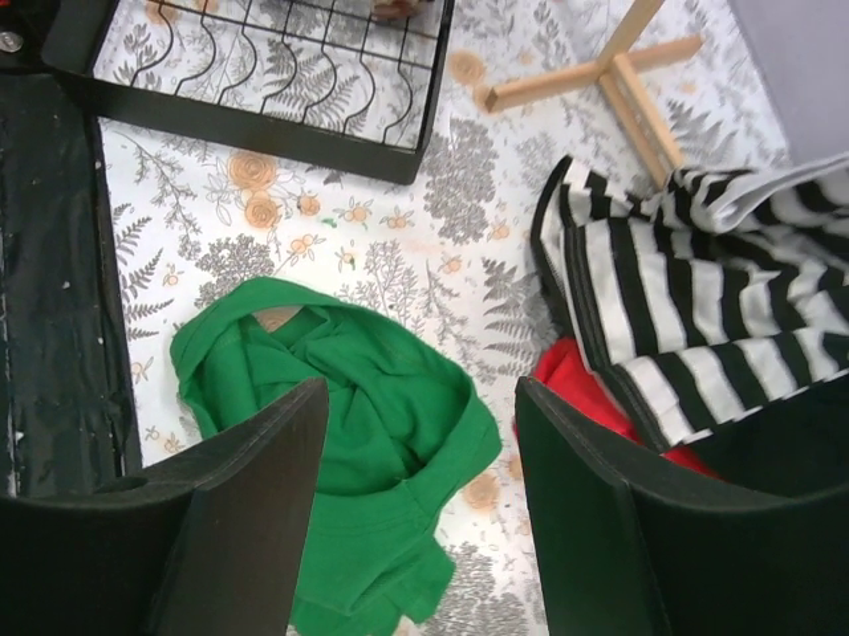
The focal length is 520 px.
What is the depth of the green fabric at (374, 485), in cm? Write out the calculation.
True span ≈ 26.1 cm
Edge pixels: (273, 279), (435, 607)
Span in pixels = sqrt((435 - 273)^2 + (607 - 279)^2) = 366 px
Depth = focal length * true span / span in pixels = 520 * 26.1 / 366 = 37.1 cm
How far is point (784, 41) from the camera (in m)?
0.603
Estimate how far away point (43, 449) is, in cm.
36.3
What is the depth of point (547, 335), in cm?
46.6
